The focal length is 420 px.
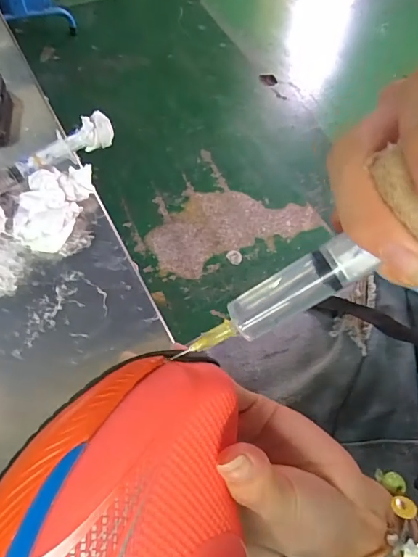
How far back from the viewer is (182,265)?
3.859 ft

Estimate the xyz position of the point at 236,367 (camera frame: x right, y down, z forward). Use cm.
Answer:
(2.5, 8.0, 37.4)

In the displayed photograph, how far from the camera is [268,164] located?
1390 millimetres

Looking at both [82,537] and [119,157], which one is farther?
[119,157]

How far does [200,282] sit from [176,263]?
95 mm

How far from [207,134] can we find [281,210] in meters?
0.389

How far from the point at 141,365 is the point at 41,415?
14.5 centimetres

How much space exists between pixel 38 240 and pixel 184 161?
3.708ft

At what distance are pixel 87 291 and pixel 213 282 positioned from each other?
33.05 inches

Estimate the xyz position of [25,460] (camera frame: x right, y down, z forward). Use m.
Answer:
(-0.060, 0.060, 0.136)

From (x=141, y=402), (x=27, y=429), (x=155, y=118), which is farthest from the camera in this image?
(x=155, y=118)

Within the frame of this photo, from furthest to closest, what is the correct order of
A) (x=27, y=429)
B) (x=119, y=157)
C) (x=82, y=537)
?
(x=119, y=157) → (x=27, y=429) → (x=82, y=537)

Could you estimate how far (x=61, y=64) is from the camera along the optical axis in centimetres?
150.6

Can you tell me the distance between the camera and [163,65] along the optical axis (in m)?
1.577

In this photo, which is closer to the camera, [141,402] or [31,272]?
[141,402]

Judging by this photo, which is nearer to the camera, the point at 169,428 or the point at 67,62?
the point at 169,428

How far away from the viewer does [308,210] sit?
129.7cm

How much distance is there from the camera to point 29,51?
1.576 metres

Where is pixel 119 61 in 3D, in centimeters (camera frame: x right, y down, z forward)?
(-33.1, -80.3, 153.8)

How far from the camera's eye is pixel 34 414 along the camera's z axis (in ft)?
0.869

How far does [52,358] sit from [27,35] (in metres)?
1.701

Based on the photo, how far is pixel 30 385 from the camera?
27.3 cm

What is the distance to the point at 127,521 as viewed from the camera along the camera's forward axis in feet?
0.424
